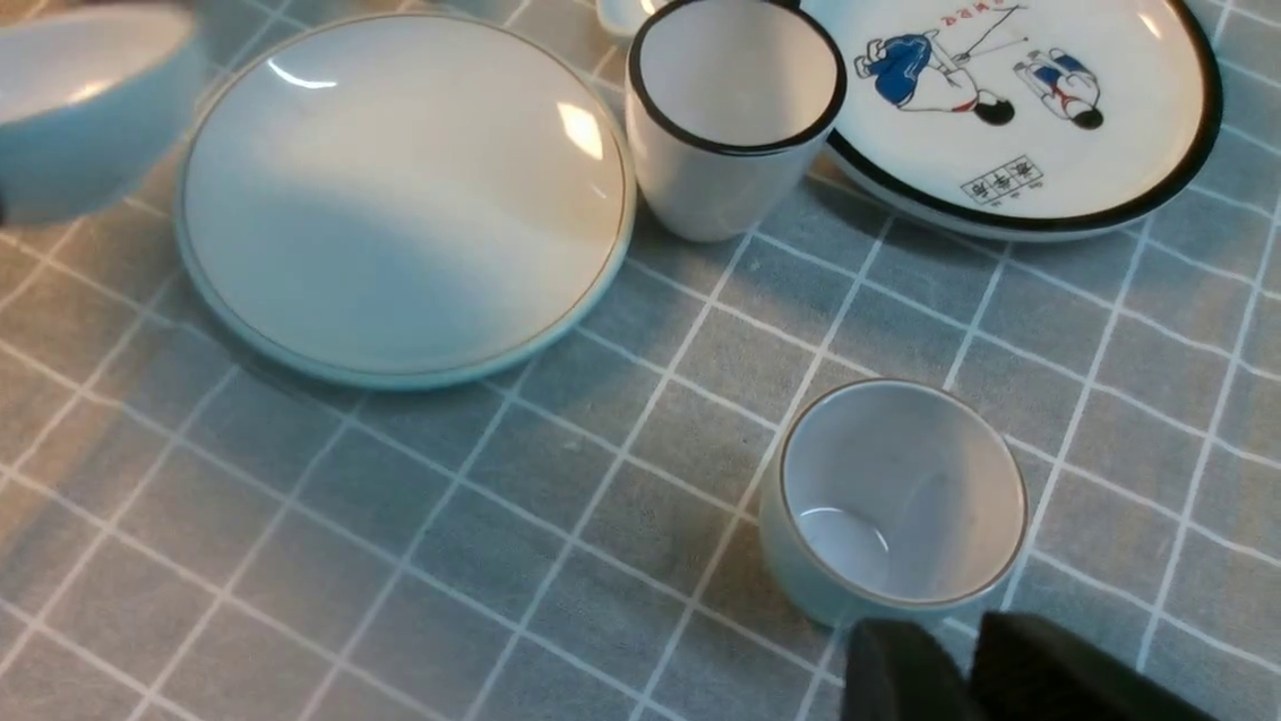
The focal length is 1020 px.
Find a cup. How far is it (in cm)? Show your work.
Location: (734, 63)
Edges: (626, 121), (834, 121)
Size in the image = 834 - 626 = 208 px
Actual size ~ 7.3 cm
Depth = focal length * actual size / size in the image = 1020 * 7.3 / 208 = 35.8 cm
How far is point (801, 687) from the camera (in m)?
0.354
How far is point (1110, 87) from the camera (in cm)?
46.4
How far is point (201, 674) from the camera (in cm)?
34.9
